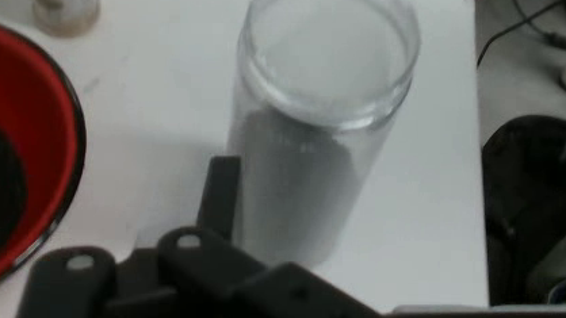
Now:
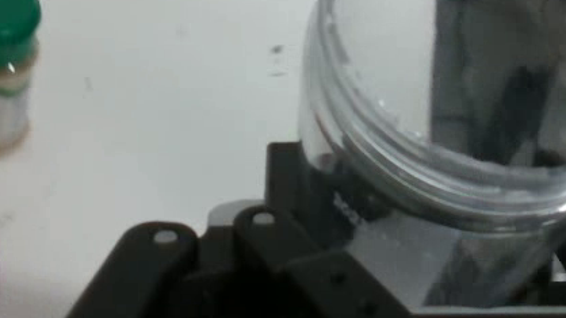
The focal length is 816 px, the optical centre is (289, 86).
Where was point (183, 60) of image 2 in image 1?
out of view
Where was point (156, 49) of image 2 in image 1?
out of view
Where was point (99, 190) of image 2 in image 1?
[168, 53]
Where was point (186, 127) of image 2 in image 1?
out of view
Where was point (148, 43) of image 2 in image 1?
out of view
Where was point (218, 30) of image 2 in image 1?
out of view
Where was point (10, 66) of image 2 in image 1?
out of view
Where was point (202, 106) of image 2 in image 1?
out of view
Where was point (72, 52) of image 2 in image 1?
out of view
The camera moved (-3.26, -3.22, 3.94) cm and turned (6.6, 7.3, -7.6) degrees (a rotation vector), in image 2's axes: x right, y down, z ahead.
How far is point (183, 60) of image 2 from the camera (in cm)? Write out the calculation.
In image 1: out of view, so can't triangulate
Depth ~ 49.2 cm
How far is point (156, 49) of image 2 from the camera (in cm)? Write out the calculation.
In image 1: out of view, so can't triangulate
Depth ~ 49.0 cm
